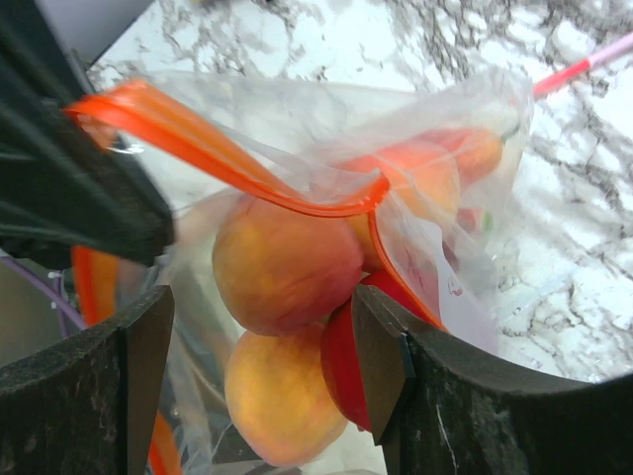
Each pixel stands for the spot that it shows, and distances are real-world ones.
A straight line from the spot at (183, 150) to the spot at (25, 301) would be 50.4 centimetres long.
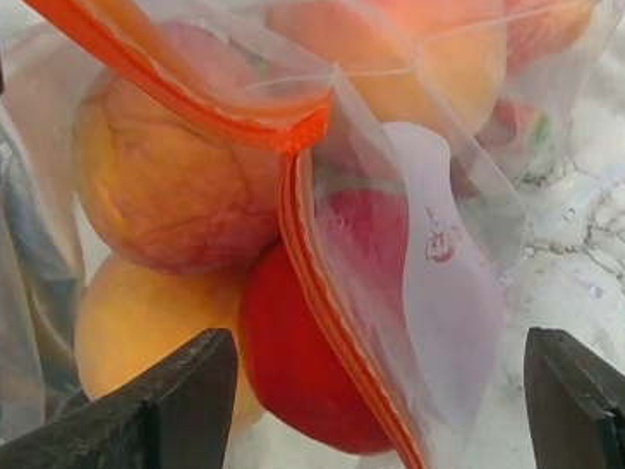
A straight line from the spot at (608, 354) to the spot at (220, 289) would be 19.4 centimetres long.
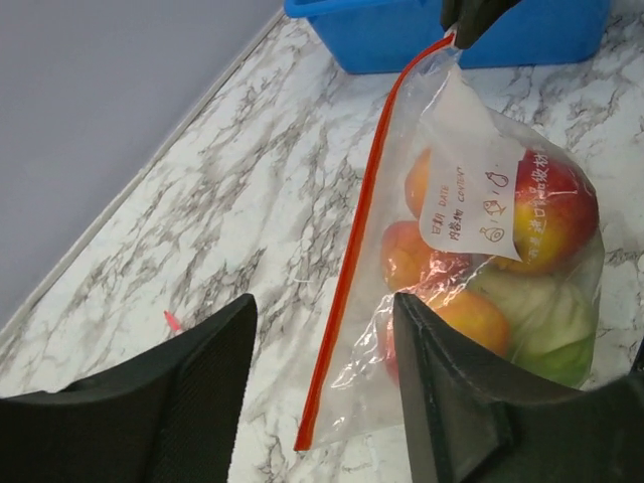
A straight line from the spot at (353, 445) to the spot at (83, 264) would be 51.8 centimetres long.
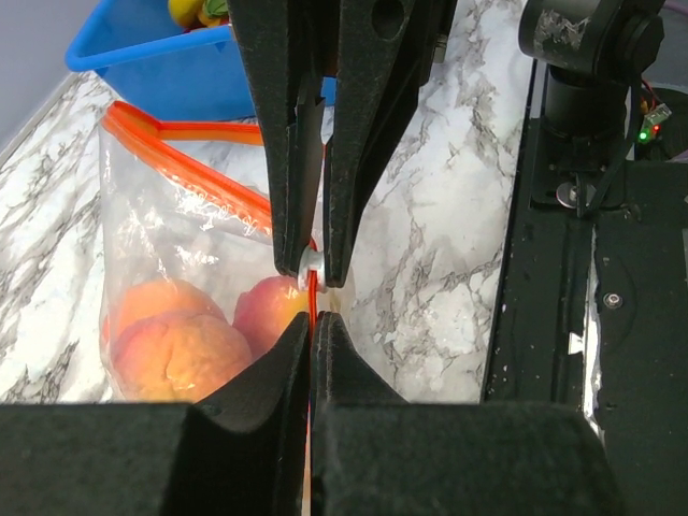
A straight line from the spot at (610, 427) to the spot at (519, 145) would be 25.8 centimetres long.
